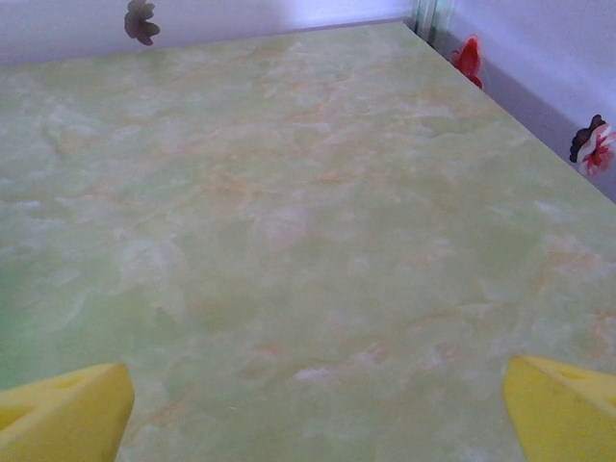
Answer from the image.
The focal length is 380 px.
<question>From the point at (x=60, y=81), how far is the point at (x=235, y=307)? (in cm)</question>
<answer>30 cm</answer>
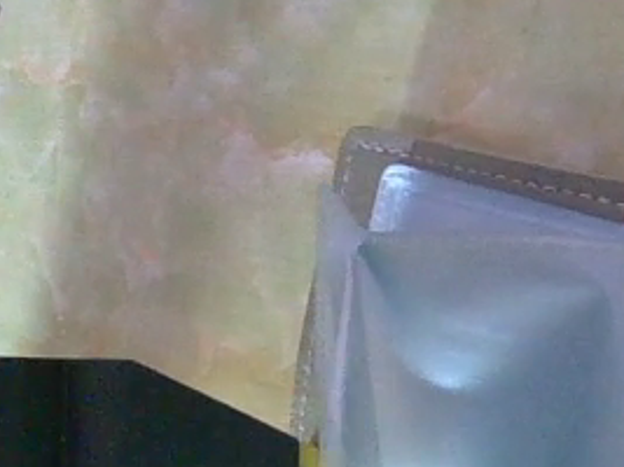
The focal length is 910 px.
<question>From the point at (x=517, y=372), how far is the point at (x=304, y=454)? (in cm)</question>
<answer>3 cm</answer>
